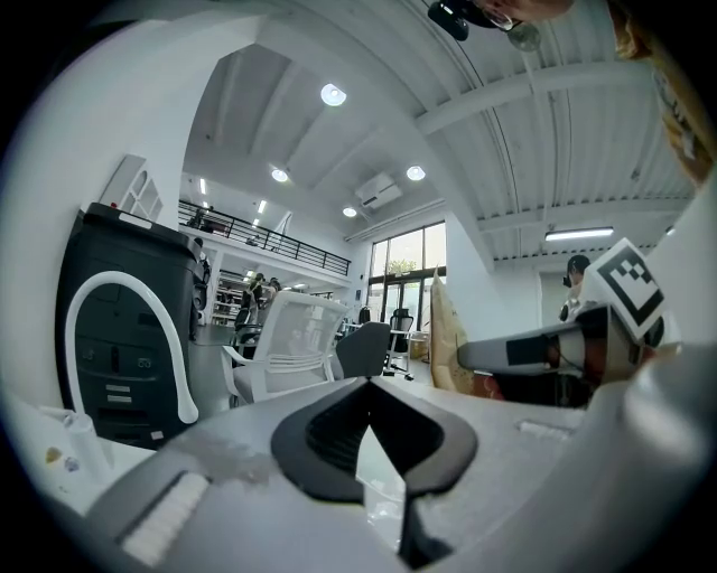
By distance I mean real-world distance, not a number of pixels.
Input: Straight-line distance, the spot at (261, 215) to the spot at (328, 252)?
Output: Around 283.3 cm
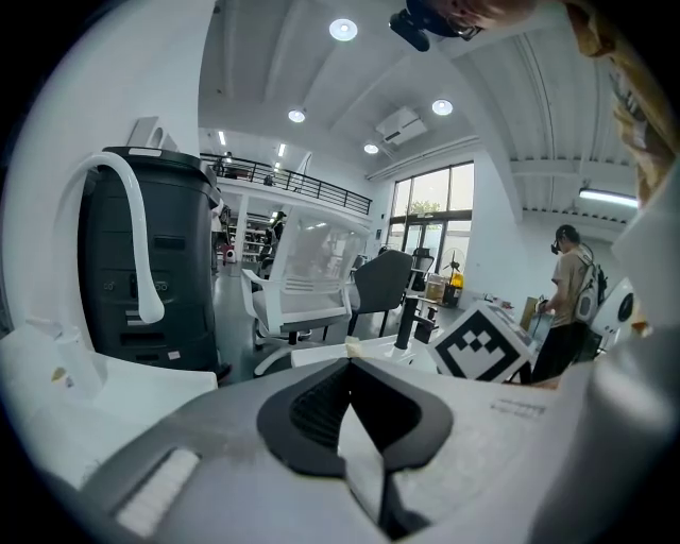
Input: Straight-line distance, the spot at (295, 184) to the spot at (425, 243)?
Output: Around 482.2 cm
